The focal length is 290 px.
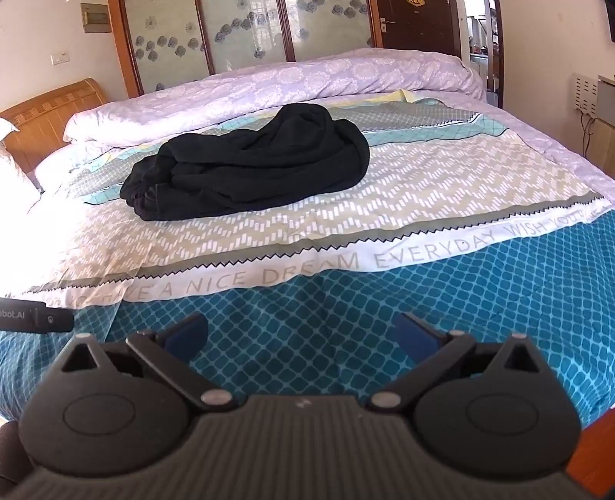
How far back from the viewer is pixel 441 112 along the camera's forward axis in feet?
2.19

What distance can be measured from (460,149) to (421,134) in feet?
0.37

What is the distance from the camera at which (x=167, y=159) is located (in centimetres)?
47.2

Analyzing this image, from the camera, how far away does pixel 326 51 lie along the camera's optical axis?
1.94 m

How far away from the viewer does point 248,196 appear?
365mm

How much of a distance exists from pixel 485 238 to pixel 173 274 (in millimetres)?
338

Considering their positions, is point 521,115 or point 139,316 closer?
point 139,316

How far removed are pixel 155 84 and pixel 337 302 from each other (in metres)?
2.75

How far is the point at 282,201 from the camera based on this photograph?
0.37 metres

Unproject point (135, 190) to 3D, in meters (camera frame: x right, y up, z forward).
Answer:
(-0.294, 0.104, 0.439)

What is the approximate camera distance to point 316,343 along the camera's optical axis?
0.20 metres

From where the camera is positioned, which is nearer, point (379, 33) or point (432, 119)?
point (432, 119)

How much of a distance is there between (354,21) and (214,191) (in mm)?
2306

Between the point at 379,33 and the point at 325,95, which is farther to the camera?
the point at 379,33

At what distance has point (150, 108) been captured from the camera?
1.19 metres

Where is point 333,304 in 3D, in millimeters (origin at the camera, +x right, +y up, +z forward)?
(25, -44, 226)

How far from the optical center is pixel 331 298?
23.1cm

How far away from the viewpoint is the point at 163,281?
0.933ft

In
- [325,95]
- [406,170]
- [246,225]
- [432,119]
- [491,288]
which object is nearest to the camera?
[491,288]

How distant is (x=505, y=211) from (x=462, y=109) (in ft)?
1.91

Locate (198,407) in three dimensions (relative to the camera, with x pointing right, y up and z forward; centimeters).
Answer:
(-2.3, -3.5, 5.4)

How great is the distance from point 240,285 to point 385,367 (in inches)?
5.96

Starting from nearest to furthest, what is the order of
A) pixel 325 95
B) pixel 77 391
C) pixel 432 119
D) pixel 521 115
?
pixel 77 391 < pixel 432 119 < pixel 325 95 < pixel 521 115
